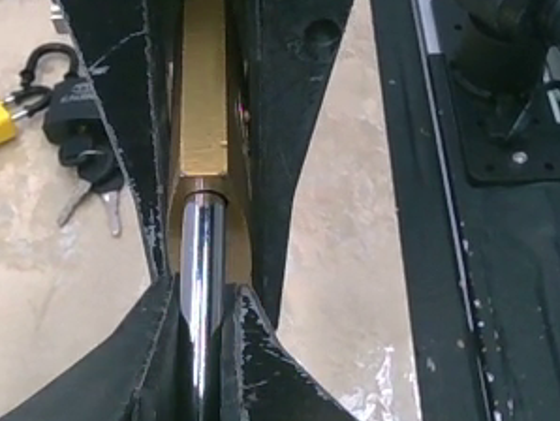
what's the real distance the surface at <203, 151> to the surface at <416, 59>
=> A straight line from the surface at <203, 151> to the surface at <416, 59> would be 49 centimeters long.
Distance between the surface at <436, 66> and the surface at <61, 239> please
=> The straight-line distance between the surface at <436, 66> and the surface at <61, 239> is 32 centimeters.
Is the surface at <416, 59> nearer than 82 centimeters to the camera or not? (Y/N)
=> Y
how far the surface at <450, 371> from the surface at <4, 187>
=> The distance separating the surface at <450, 371> and the surface at <4, 187> is roughly 33 centimeters.
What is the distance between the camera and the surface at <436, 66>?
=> The depth of the surface at <436, 66> is 58 centimeters.
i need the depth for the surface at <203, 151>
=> The surface at <203, 151> has a depth from the camera of 13 centimeters.
